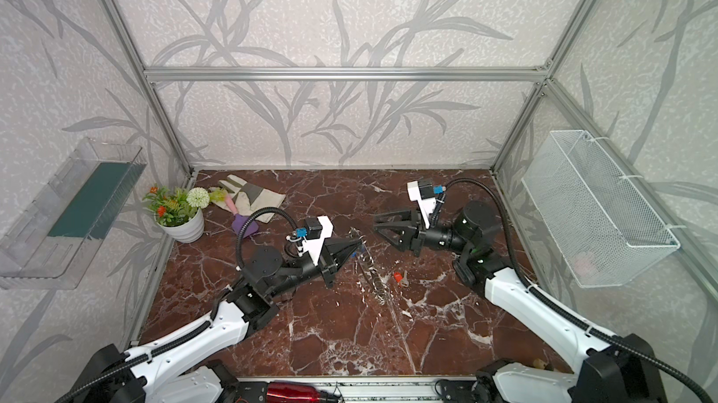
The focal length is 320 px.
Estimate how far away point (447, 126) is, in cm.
115.8
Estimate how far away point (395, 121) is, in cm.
114.0
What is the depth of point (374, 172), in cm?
124.1
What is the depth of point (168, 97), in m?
1.043
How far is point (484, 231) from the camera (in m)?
0.564
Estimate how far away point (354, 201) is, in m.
1.143
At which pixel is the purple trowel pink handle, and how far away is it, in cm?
(239, 221), 108.5 cm
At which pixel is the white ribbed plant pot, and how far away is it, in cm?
(188, 232), 97.6 cm
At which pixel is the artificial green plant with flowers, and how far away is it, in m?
(174, 206), 0.884 m
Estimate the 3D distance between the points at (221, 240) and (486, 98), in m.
0.985
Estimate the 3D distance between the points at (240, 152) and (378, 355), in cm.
84.3
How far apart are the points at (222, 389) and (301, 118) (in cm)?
82.1
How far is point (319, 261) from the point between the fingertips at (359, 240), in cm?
10.1
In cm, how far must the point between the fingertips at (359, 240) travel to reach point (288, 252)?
14.7
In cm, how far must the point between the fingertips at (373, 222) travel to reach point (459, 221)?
17.0
